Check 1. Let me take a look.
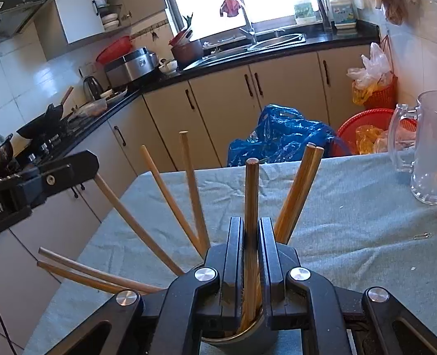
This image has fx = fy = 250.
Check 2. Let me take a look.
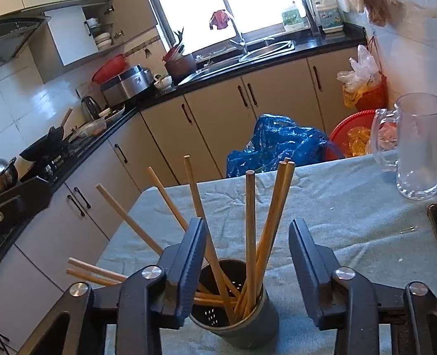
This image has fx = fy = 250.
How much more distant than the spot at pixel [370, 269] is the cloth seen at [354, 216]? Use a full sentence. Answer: The depth of the cloth seen at [354, 216] minus the depth of the spot at pixel [370, 269] comes out to 3.1 inches.
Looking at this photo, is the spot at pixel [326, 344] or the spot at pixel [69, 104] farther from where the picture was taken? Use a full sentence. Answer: From the camera's viewpoint, the farther of the spot at pixel [326, 344] and the spot at pixel [69, 104] is the spot at pixel [69, 104].
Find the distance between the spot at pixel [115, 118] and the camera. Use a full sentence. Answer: Looking through the camera, the spot at pixel [115, 118] is about 56.7 inches away.
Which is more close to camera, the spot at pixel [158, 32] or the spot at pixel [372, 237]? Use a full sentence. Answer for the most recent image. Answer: Weighing the spot at pixel [158, 32] against the spot at pixel [372, 237] for camera distance, the nearer is the spot at pixel [372, 237].
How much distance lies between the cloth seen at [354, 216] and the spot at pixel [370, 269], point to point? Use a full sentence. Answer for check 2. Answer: Taking depth into account, the cloth seen at [354, 216] and the spot at pixel [370, 269] are 4.0 inches apart.
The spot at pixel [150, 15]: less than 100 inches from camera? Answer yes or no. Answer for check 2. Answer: Yes.
